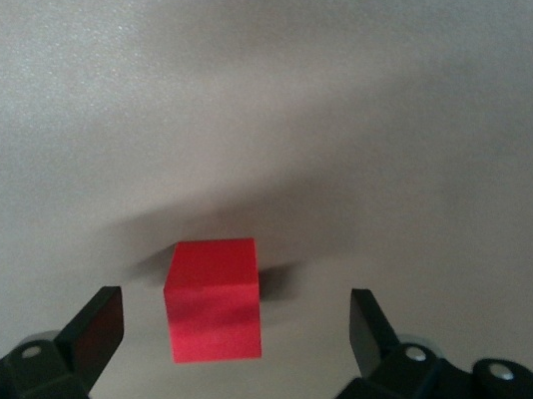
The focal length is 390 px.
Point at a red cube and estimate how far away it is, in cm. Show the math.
Location: (211, 291)
Opposite edges: (208, 240), (214, 360)
Span in the image = √((214 - 208)² + (360 - 240)²) = 120 px
Physical span ≈ 4.5 cm
Depth = focal length · physical span / span in the image = 390 · 4.5 / 120 = 14.6 cm
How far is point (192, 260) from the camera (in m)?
0.152
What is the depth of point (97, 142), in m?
0.146
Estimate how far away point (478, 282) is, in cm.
17.3
